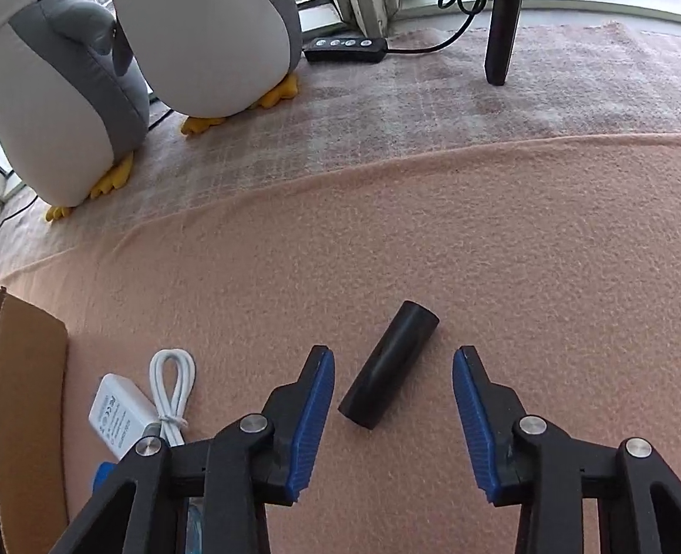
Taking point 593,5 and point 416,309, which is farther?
point 593,5

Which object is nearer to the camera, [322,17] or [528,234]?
[528,234]

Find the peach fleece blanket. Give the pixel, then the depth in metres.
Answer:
(566, 265), 0.138 metres

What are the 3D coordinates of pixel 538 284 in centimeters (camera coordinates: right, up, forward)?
(8.5, -0.4, 14.0)

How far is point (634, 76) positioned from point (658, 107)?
0.036m

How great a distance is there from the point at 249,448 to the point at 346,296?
10.2cm

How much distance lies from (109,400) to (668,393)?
0.874ft

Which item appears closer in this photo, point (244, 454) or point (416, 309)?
point (244, 454)

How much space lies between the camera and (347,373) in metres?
0.151

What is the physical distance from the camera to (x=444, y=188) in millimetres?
173

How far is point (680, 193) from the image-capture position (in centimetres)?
12.8

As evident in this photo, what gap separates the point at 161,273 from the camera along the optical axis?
0.688 ft

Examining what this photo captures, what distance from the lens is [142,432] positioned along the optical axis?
5.68 inches

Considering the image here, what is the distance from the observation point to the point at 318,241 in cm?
18.2

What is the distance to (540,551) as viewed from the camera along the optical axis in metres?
0.040

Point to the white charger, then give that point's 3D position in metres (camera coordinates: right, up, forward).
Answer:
[117,415], at (-0.117, -0.071, 0.152)

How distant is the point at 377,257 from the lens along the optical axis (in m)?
0.168

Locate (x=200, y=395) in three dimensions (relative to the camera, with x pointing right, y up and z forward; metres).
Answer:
(-0.072, -0.059, 0.168)

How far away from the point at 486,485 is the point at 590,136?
0.191 meters
